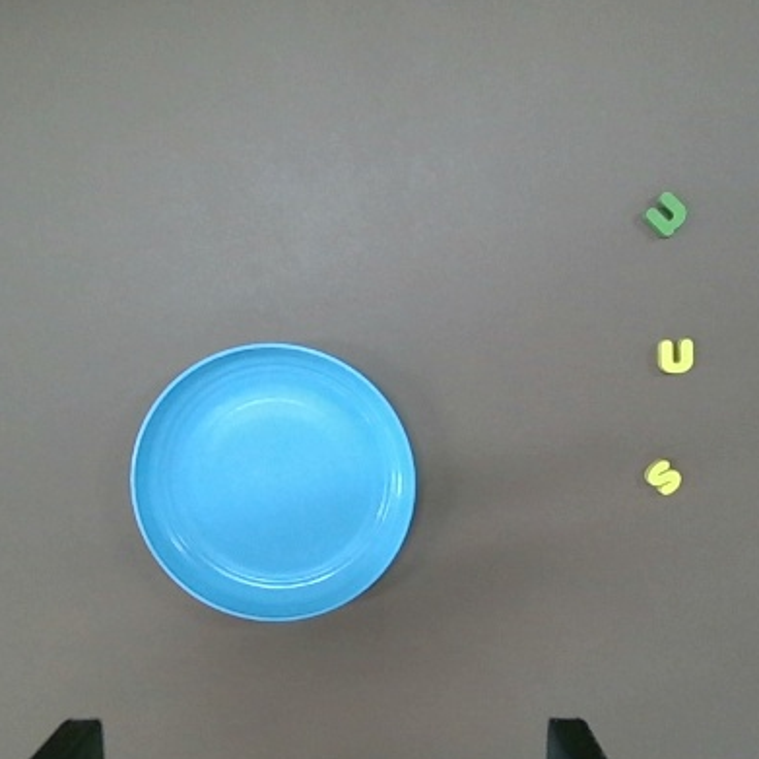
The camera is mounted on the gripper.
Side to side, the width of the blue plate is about 19.7 centimetres.
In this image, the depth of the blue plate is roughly 53.9 centimetres.
